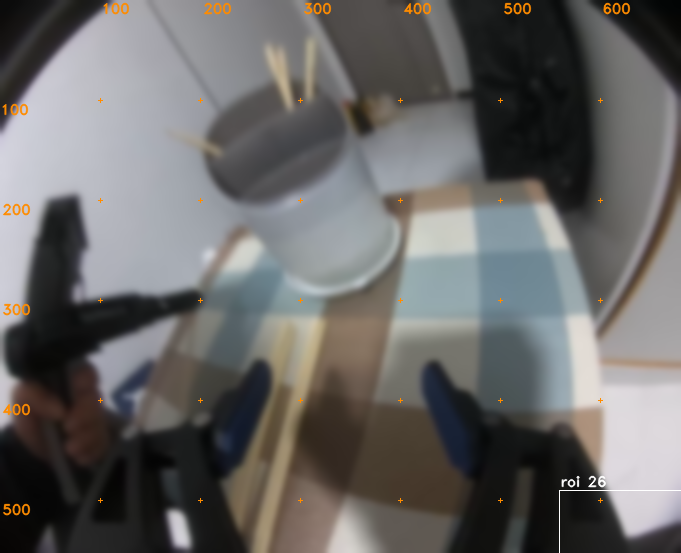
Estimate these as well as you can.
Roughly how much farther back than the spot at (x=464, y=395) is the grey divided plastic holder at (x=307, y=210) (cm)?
8.3
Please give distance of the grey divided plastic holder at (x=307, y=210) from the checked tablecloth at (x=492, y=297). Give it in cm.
13.8
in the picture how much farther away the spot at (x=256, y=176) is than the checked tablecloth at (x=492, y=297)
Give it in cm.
3.4
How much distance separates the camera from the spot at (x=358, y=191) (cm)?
17.4
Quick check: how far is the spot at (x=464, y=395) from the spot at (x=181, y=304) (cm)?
20.5
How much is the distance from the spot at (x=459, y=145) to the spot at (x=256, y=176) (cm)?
131.9
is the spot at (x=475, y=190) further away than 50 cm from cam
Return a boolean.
false
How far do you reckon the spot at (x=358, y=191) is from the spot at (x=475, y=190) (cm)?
15.2
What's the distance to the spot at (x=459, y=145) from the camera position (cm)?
116.0
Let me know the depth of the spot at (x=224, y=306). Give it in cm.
29.2
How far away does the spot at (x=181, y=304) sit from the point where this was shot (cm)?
18.8
